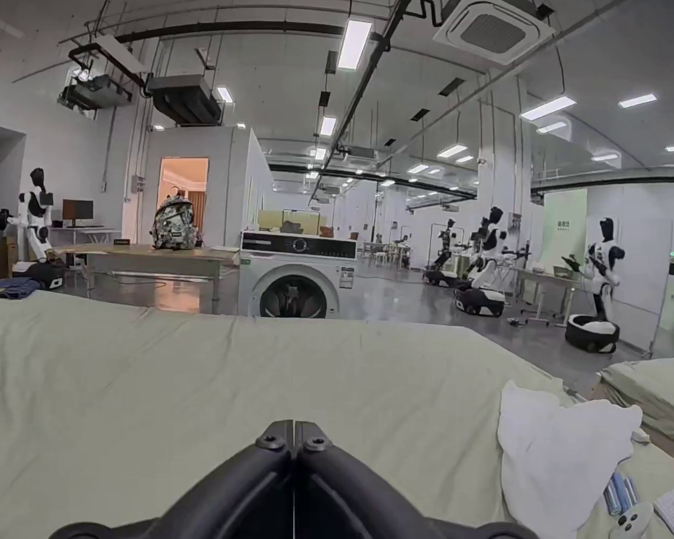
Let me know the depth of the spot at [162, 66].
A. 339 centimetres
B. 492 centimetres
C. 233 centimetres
B.
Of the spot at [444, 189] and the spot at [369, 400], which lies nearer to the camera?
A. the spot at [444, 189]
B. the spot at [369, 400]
B.
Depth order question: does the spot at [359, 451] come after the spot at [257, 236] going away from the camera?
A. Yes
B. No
B.
